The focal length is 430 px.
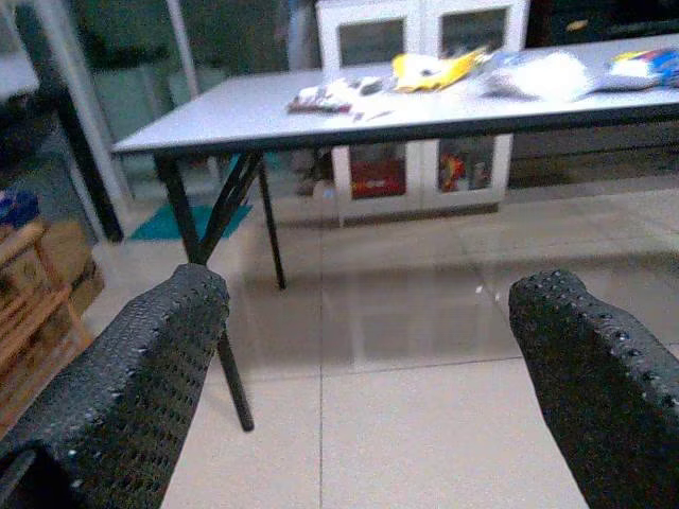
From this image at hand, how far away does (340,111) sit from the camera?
71.3 cm

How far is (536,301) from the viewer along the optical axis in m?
0.087

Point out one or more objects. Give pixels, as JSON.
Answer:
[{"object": "long grey table", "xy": [446, 111]}]

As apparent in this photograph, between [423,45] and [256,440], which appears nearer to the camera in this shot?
[256,440]

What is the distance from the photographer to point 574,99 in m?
0.642

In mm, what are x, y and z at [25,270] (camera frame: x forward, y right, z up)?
(1264, -917, -76)

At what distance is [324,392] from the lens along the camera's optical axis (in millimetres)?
1100

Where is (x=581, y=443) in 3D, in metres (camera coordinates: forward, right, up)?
(0.076, 0.044, -0.036)

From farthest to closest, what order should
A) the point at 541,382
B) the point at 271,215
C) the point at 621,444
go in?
the point at 271,215, the point at 541,382, the point at 621,444

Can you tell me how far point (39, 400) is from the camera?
58mm

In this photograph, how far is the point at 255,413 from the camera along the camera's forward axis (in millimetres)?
1063

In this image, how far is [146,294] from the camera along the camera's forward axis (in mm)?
80

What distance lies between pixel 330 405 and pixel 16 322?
0.833m

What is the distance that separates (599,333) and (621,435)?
0.015 m

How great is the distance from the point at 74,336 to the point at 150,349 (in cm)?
150.5

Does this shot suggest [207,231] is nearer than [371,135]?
No

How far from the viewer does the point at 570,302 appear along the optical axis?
78mm

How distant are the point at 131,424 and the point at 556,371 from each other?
0.074 meters
